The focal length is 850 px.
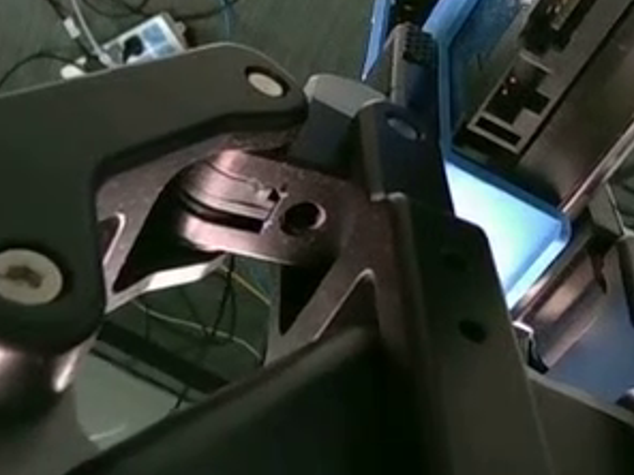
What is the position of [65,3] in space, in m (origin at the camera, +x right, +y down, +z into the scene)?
(-0.413, -0.387, 1.397)

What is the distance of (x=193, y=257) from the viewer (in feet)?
0.37

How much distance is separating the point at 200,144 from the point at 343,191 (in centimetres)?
2.3

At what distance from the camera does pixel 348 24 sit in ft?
4.35

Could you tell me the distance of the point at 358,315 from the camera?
3.77 inches

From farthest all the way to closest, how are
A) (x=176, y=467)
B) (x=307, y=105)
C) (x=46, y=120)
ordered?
(x=307, y=105) → (x=46, y=120) → (x=176, y=467)

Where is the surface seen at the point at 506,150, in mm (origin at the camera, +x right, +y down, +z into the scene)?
(30, -14, 134)

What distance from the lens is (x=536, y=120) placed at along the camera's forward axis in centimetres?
13.0

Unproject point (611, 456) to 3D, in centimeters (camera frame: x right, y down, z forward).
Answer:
(3.1, 2.3, 8.8)

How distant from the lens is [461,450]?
7.2cm

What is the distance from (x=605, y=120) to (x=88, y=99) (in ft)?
0.25

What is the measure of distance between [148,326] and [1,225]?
1.74 m

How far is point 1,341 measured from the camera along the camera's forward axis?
0.220ft

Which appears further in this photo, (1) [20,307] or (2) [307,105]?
(2) [307,105]

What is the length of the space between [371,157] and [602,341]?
1.63 inches

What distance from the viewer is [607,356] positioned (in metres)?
0.11

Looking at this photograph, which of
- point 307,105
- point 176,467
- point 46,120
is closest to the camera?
point 176,467

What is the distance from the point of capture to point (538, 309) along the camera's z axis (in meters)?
0.13

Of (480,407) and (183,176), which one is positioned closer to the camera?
(480,407)

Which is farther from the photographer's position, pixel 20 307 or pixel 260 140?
pixel 260 140

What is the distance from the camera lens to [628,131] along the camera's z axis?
12.7cm

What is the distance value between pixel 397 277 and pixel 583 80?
0.06 m

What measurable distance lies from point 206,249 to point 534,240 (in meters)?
0.05
